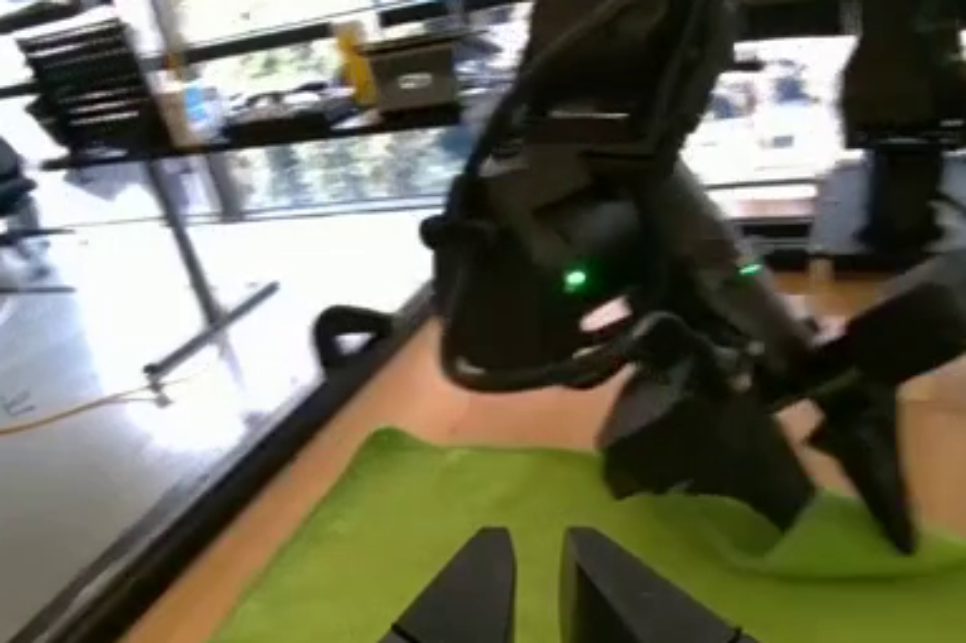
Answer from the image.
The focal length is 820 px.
how far to strafe and how far to raise or lower to aim at the green towel at (919, 631)
a. left by 0.181 metres and down by 0.137 metres
b. right by 0.181 metres and down by 0.137 metres
c. left by 0.181 metres and up by 0.137 metres
d. right by 0.181 metres and up by 0.137 metres
b
How far ahead of your fingertips is the green towel at (919, 631), counting only the way the gripper faces?
a. 0.865 metres
b. 0.194 metres
c. 0.092 metres
d. 0.410 metres
b
